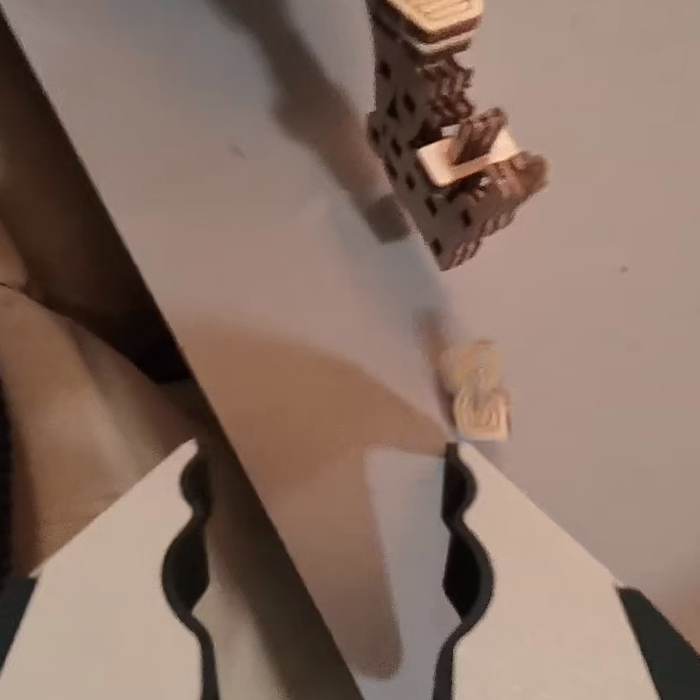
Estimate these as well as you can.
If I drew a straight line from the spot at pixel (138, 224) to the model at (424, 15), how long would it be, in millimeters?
Just about 82 millimeters.
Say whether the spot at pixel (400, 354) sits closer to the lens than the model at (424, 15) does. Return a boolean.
false
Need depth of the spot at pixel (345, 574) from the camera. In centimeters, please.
Estimated at 14.3 centimeters.
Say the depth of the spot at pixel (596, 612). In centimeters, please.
8.1 centimeters or so.
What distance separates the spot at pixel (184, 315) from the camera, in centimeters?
Roughly 16.2 centimeters.
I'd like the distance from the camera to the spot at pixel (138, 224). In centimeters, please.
Maybe 16.9 centimeters.
